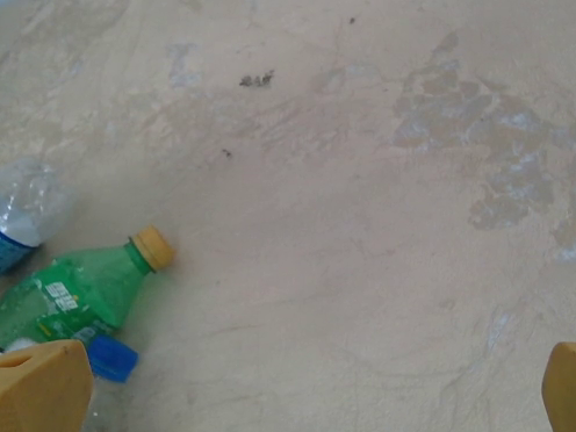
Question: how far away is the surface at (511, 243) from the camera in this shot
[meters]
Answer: Approximately 0.29 m.

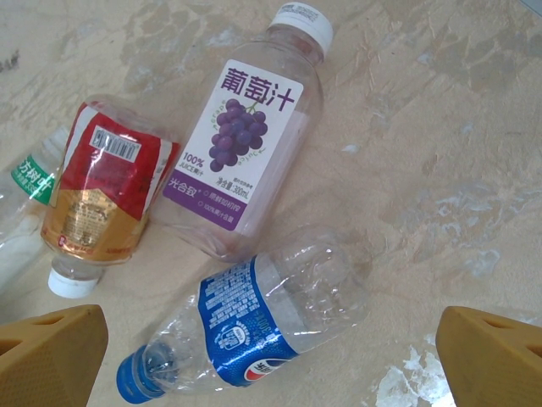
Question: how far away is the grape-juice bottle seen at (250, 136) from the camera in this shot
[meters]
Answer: Approximately 0.19 m.

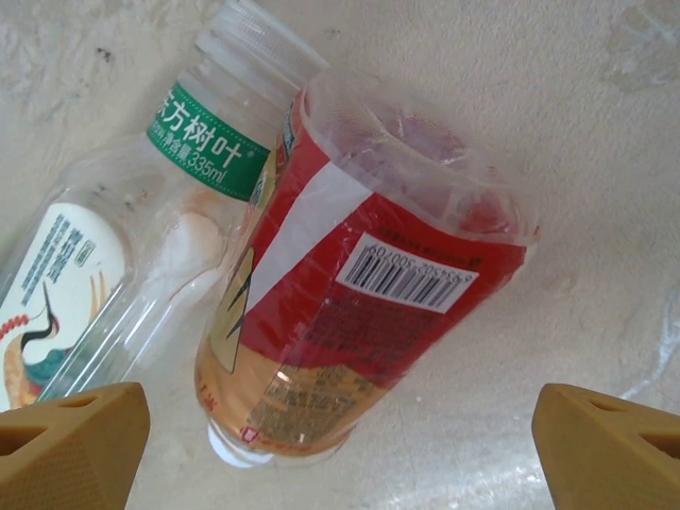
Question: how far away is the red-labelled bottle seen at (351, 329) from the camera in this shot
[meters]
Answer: Approximately 0.09 m.

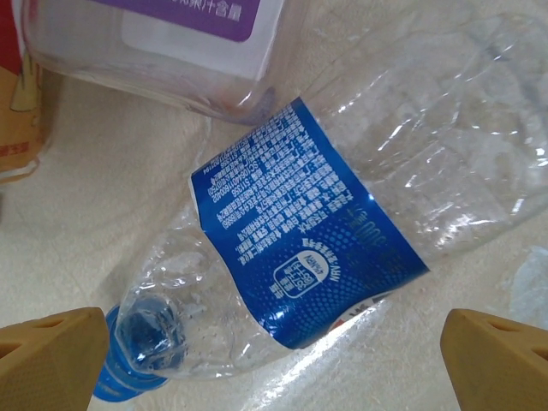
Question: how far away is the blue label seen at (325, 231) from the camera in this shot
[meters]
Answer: Approximately 0.08 m.

